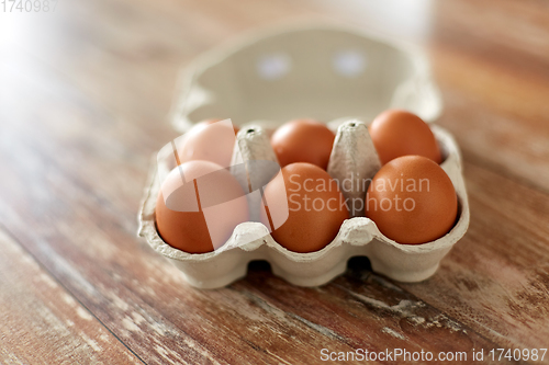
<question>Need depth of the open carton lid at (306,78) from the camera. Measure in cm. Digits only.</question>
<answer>49.2</answer>
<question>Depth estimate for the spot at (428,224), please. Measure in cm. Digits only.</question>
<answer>32.4</answer>
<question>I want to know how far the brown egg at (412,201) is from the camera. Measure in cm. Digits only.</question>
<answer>32.2</answer>
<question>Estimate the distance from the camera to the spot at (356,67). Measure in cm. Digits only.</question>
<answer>47.9</answer>
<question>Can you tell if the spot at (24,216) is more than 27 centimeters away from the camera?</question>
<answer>Yep.</answer>
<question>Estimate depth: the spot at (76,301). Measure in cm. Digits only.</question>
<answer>35.5</answer>
